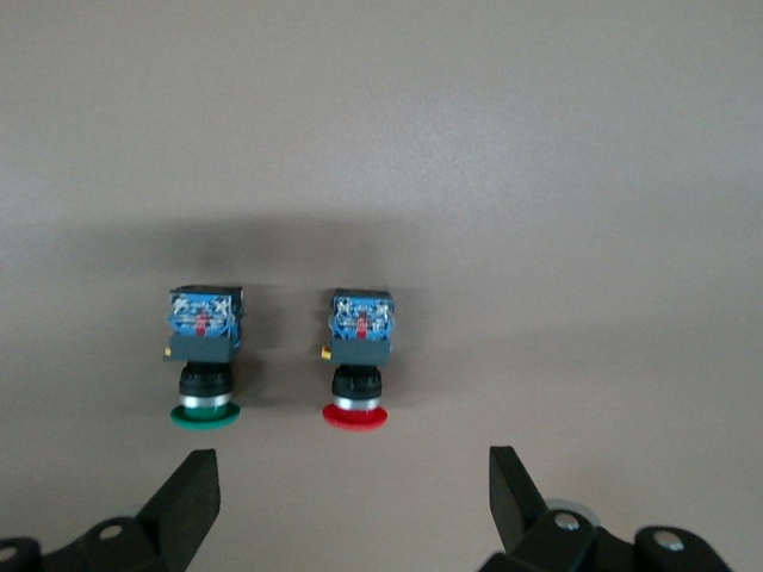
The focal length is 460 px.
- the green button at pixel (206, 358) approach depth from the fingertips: 9.1 cm
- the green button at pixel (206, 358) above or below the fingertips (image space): above
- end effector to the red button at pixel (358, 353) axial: 9.4 cm
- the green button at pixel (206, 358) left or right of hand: left
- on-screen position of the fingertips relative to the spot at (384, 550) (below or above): above
